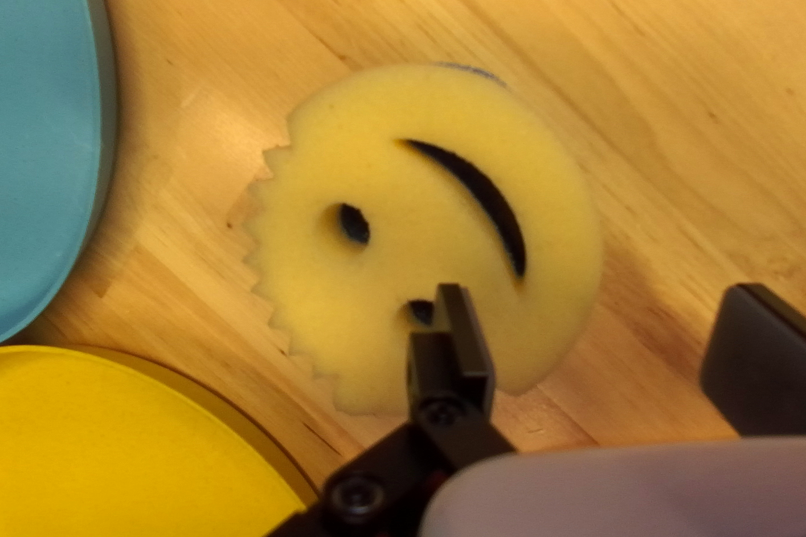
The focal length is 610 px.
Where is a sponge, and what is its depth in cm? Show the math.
Position in the image: (425, 237)
Edges: (254, 267), (594, 203)
Apparent span = √((594 - 254)² + (267 - 203)²) = 346 px
Actual span ≈ 10.1 cm
Distance = focal length × actual span / apparent span = 610 × 10.1 / 346 = 17.8 cm
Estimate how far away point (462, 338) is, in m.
0.125
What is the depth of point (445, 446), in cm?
9.8
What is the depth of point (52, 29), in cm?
21.2
